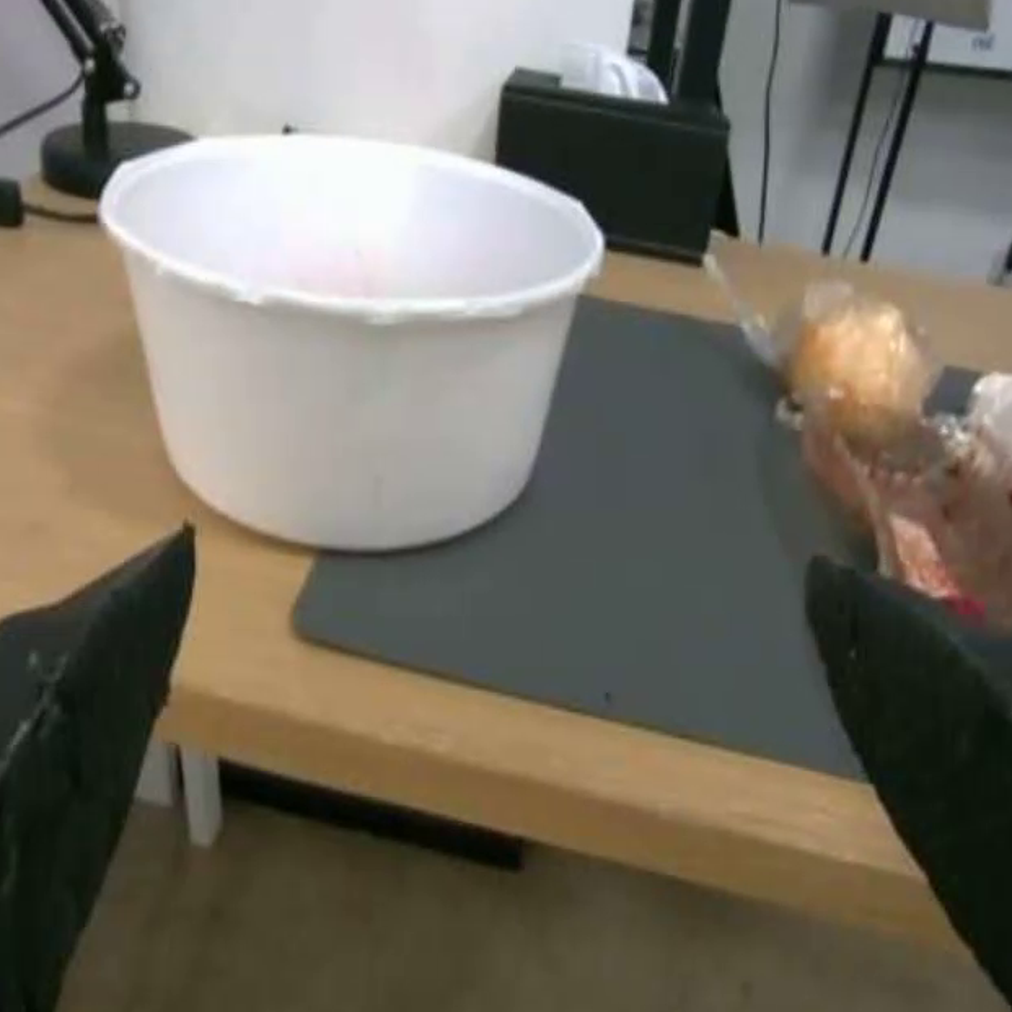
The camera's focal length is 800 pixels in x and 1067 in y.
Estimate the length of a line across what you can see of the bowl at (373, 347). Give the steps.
True size ≈ 18.4 cm
Opposite edges: (136, 315), (557, 373)
Size in pixels = √((557 - 136)² + (373 - 315)²) = 425 px
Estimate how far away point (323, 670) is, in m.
0.309
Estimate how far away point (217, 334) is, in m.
0.315
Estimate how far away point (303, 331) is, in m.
0.301
